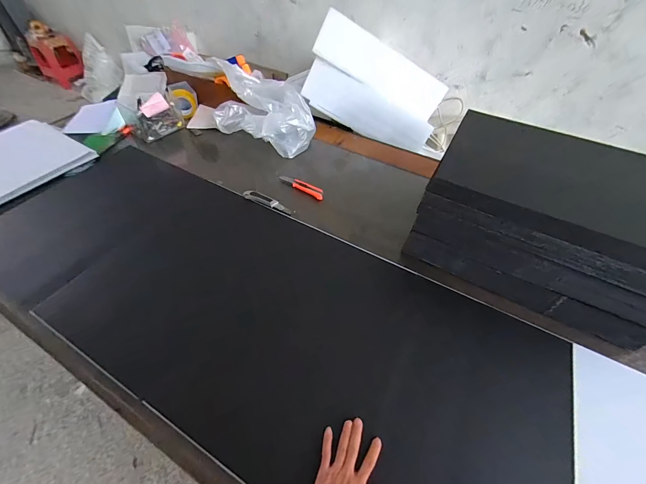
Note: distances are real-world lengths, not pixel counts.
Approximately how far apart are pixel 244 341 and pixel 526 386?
2.456 ft

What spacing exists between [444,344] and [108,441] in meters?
1.382

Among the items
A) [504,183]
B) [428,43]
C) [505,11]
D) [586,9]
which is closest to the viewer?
[504,183]

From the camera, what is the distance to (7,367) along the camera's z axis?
4.482ft

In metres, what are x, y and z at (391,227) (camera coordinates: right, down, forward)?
(0.306, -0.065, 1.266)

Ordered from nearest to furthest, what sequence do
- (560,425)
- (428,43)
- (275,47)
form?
1. (560,425)
2. (428,43)
3. (275,47)

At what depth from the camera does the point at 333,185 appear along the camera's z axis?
1.278m

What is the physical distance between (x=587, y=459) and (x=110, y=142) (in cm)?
179.5

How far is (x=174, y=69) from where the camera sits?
4.265ft

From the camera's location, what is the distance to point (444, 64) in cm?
147.7

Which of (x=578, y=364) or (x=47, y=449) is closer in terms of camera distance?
(x=578, y=364)

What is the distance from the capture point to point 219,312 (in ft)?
2.943

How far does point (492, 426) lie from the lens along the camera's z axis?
2.186ft

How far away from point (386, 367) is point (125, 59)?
8.527 feet

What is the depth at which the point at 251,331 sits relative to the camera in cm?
91.8

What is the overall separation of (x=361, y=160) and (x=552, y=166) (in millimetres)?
622

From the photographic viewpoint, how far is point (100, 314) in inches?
26.85

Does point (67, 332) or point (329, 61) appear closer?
point (67, 332)

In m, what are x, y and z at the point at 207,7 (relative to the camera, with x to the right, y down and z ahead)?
(-0.840, -1.701, 2.065)

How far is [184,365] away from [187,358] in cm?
1.9

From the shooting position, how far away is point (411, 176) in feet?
3.571

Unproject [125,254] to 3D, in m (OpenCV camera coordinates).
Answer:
(-0.531, 0.034, 0.768)

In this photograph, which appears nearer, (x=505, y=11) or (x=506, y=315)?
(x=506, y=315)
